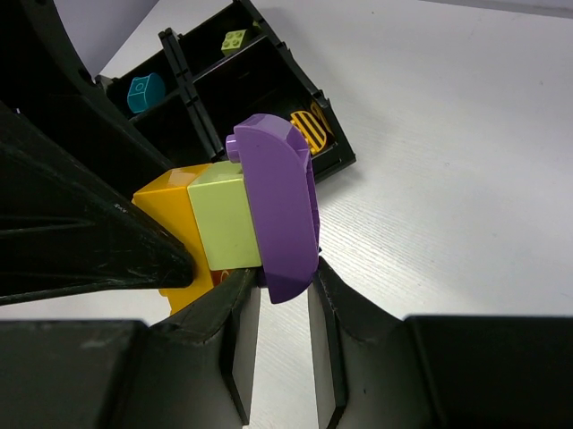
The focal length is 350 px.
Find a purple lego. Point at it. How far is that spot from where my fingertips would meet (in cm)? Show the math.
Where the fingertips would meet: pixel (283, 262), depth ≈ 14.9 cm
Purple lego: pixel (271, 151), depth ≈ 10.6 cm
Forward = object depth − fingertip depth = 10.6 − 14.9 = -4.3 cm
Right of the fingertips ≈ -0.4 cm
Down from the fingertips ≈ -3.9 cm
Straight-line distance = √(forward² + right² + down²) = √((-4.3)² + (-0.4)² + (-3.9)²) = 5.8 cm
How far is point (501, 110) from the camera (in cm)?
36.2
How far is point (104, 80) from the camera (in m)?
0.503
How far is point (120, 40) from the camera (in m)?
0.687
